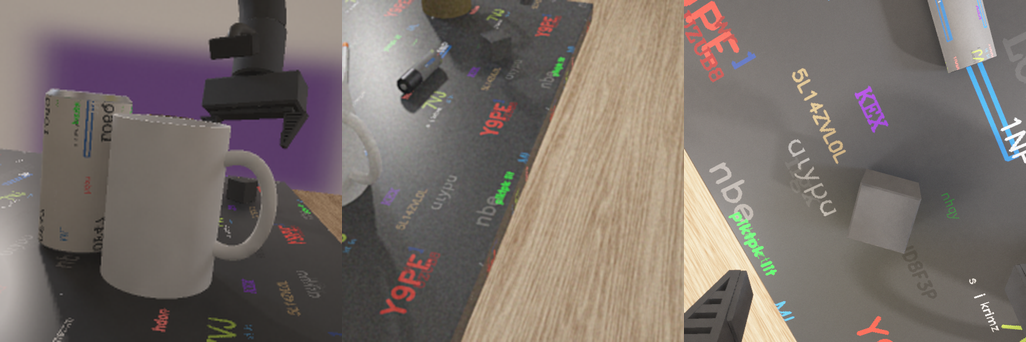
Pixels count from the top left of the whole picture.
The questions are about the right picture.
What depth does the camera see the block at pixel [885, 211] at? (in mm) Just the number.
155
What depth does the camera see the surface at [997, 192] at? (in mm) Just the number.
174
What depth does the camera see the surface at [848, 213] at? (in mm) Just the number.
188
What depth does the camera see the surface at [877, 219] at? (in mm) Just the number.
156
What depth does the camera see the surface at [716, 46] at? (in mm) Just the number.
176
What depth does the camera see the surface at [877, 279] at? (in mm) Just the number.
195
